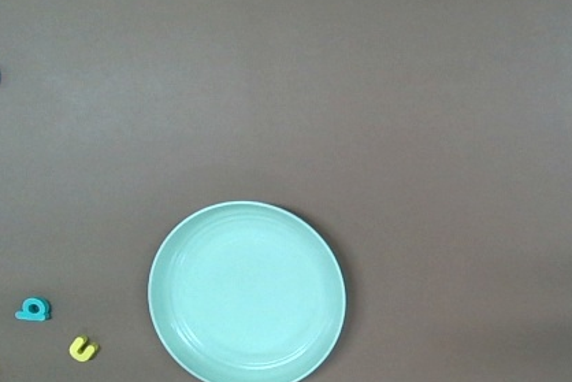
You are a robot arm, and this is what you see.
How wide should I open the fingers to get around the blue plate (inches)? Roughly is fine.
8 inches

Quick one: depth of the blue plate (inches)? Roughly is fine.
22 inches

